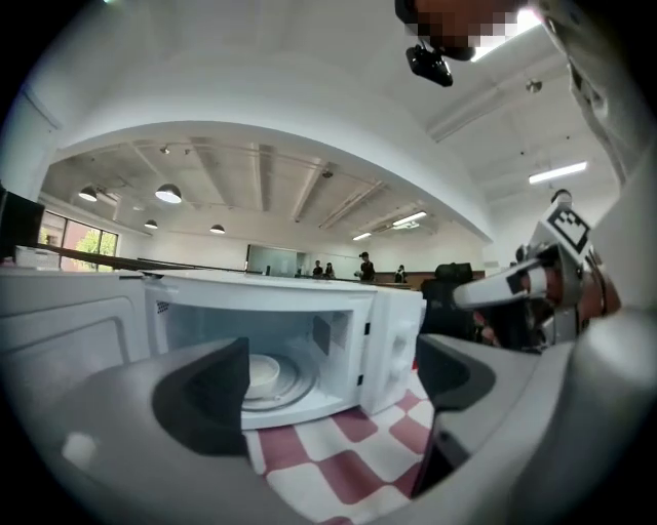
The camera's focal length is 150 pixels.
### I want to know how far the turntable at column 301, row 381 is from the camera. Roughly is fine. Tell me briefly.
Around 0.3 m.

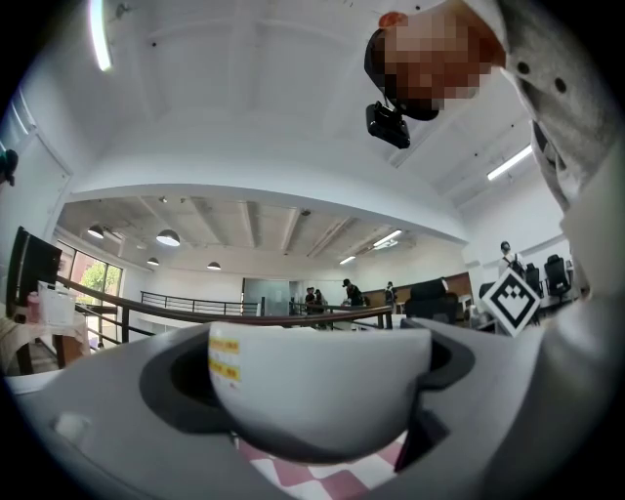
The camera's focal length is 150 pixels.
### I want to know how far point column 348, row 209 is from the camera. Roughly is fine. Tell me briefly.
Around 1.7 m.

